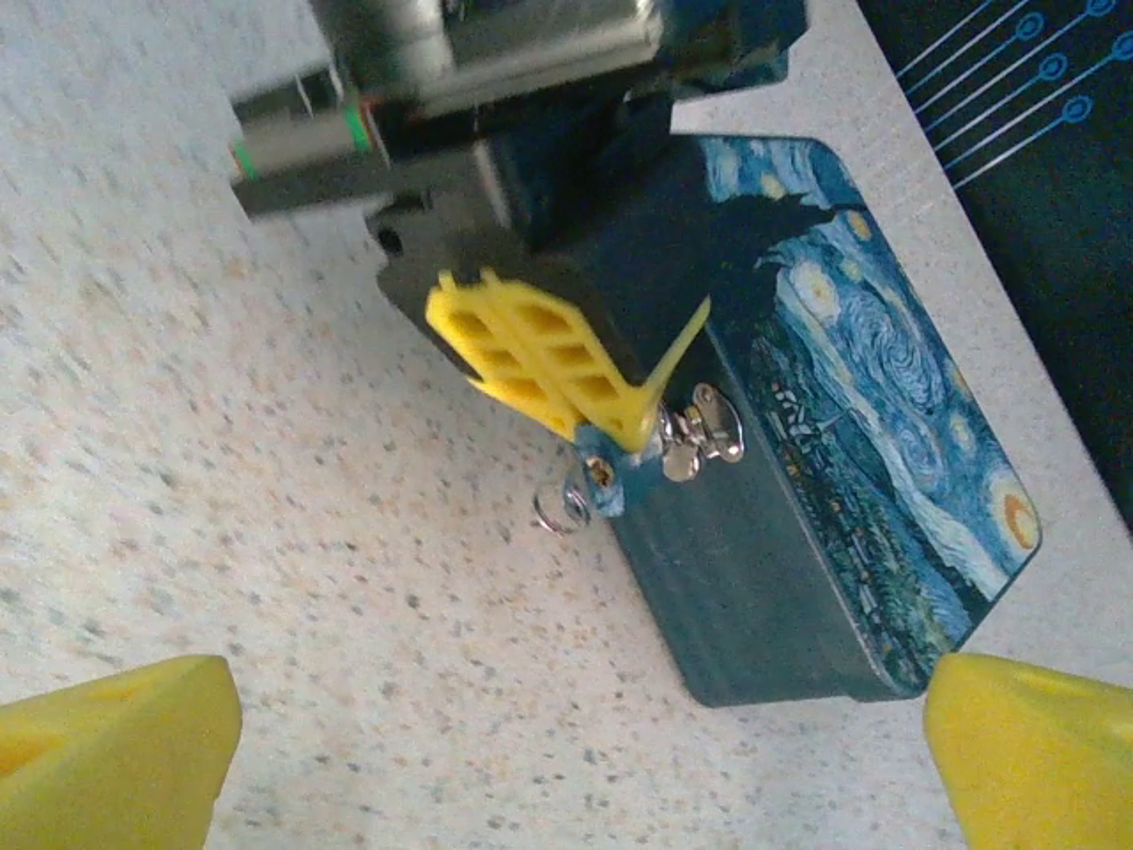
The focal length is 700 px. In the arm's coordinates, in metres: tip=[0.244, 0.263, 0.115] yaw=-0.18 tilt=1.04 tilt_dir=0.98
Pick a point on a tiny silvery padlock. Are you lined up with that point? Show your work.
Tiny silvery padlock: pixel (703, 434)
Going straight down, the gripper lands at: (344, 726)
Offset right in the picture ≈ 0.072 m
Offset up in the picture ≈ 0.074 m
Picture right, in the arm's axes = (cos(yaw), sin(yaw)) = (cos(-0.18), sin(-0.18)) = (0.984, -0.179)
Picture up, in the arm's axes = (-sin(yaw), cos(yaw)) = (0.179, 0.984)
Move = offset right * picture right + offset up * picture up = 0.072 * (0.984, -0.179) + 0.074 * (0.179, 0.984) = (0.084, 0.060) m
Target = tip + move = (0.244, 0.263) + (0.084, 0.060) = (0.328, 0.323) m
Length of the move = sqrt(0.084^2 + 0.060^2) = 0.103 m
Lined up (within 0.02 m)? 0.103 >= 0.02, so no
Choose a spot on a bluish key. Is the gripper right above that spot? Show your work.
Bluish key: pixel (602, 482)
Going straight down, the gripper lands at: (344, 726)
Offset right in the picture ≈ 0.038 m
Offset up in the picture ≈ 0.054 m
Picture right, in the arm's axes = (cos(yaw), sin(yaw)) = (cos(-0.18), sin(-0.18)) = (0.984, -0.179)
Picture up, in the arm's axes = (-sin(yaw), cos(yaw)) = (0.179, 0.984)
Move = offset right * picture right + offset up * picture up = 0.038 * (0.984, -0.179) + 0.054 * (0.179, 0.984) = (0.047, 0.046) m
Target = tip + move = (0.244, 0.263) + (0.047, 0.046) = (0.291, 0.309) m
Length of the move = sqrt(0.047^2 + 0.046^2) = 0.066 m
Lined up (within 0.02 m)? 0.066 >= 0.02, so no
